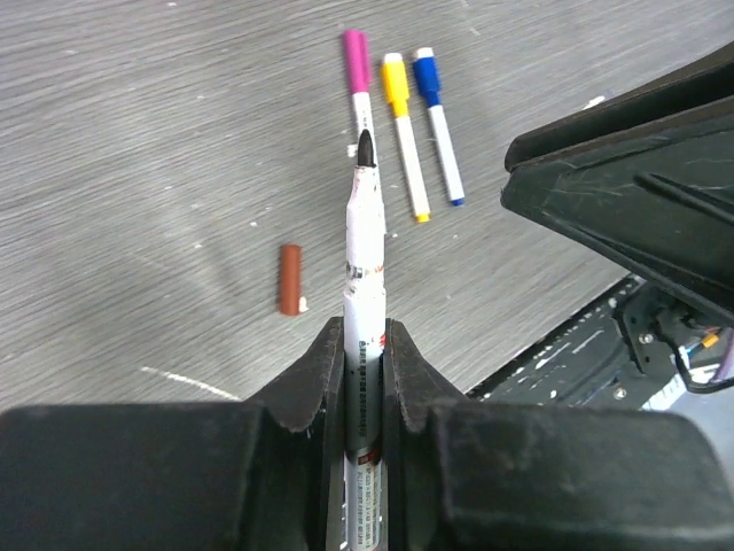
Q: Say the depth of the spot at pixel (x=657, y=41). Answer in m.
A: 0.429m
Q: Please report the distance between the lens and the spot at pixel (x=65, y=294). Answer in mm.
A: 228mm
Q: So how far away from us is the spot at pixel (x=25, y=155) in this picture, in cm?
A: 22.2cm
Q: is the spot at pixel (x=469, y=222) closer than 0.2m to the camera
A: no
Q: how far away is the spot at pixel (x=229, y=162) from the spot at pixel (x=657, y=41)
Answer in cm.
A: 42.9cm
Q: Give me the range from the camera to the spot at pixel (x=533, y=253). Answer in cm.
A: 35.9cm
